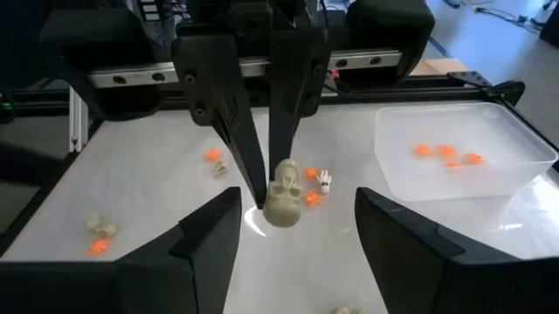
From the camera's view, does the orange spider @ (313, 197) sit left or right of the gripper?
right
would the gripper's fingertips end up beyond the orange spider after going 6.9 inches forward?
Nope
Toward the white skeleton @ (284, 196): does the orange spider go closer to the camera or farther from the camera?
closer
